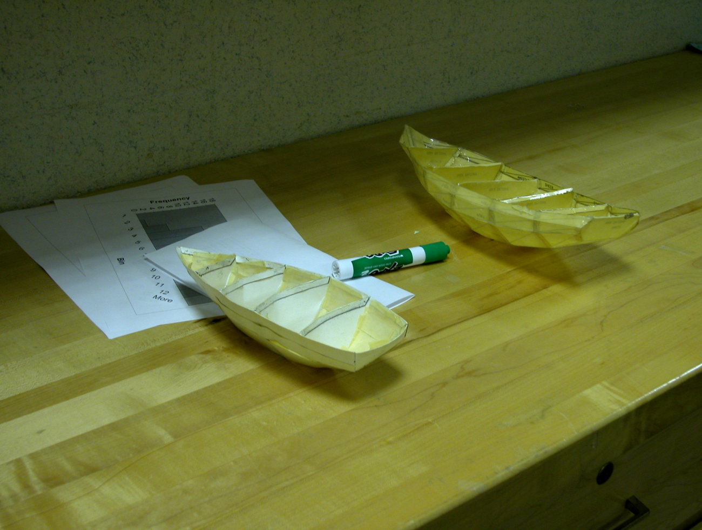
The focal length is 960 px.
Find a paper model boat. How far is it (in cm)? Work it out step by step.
Position in the image: (511, 199)
Edges: (399, 140), (620, 236)
Size in pixels = sqrt((620 - 399)^2 + (236 - 140)^2) = 241 px
Real size ≈ 23.3 cm
Depth = focal length * real size / size in pixels = 960 * 23.3 / 241 = 92.8 cm
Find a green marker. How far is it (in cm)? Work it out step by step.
Position in the image: (389, 260)
Edges: (332, 272), (449, 250)
Size in pixels = sqrt((449 - 332)^2 + (272 - 250)^2) = 119 px
Real size ≈ 11.2 cm
Depth = focal length * real size / size in pixels = 960 * 11.2 / 119 = 90.4 cm
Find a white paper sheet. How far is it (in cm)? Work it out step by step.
Position in the image: (270, 251)
Edges: (148, 253), (413, 295)
Size in pixels = sqrt((413 - 148)^2 + (295 - 253)^2) = 268 px
Real size ≈ 26.2 cm
Depth = focal length * real size / size in pixels = 960 * 26.2 / 268 = 93.9 cm
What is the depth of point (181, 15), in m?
1.056
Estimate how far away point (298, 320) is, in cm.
80.2
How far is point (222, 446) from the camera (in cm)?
73.1
